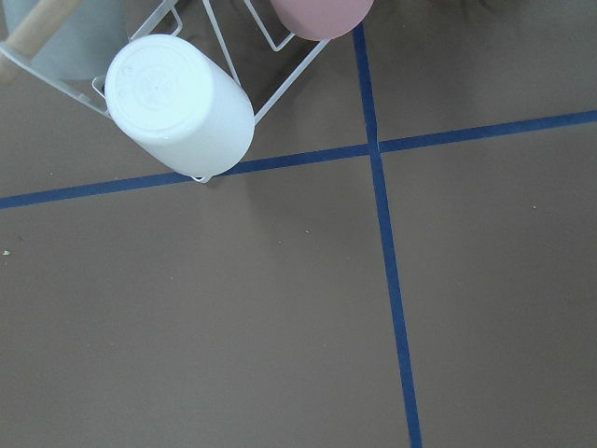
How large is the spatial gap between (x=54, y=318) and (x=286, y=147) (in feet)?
0.86

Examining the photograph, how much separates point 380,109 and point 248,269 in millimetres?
181

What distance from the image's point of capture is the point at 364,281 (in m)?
0.38

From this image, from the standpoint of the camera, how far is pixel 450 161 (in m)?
0.37

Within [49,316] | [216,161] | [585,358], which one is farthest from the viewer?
[49,316]

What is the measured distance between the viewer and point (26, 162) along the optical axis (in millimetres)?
396

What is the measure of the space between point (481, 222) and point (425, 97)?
0.12 metres

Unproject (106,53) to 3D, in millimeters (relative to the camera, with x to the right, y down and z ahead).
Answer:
(-130, -117, 293)

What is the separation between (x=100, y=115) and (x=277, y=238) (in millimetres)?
196

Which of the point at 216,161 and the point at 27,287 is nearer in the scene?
the point at 216,161

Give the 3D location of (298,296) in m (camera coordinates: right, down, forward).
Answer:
(0.000, 0.062, 0.380)

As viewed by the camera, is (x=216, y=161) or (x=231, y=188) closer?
(x=216, y=161)

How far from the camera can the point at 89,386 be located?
1.284 feet

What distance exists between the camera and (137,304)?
1.275 feet

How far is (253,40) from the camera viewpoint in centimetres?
38.2

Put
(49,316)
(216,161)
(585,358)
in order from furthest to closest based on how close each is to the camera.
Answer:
1. (49,316)
2. (585,358)
3. (216,161)

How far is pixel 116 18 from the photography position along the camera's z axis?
286mm

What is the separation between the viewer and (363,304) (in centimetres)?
37.6

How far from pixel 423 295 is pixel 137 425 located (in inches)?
11.01

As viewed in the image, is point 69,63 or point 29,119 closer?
point 69,63

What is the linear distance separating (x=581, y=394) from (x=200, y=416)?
1.078 feet

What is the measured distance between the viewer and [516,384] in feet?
1.21

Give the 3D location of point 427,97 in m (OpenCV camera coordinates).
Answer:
(0.111, -0.111, 0.374)
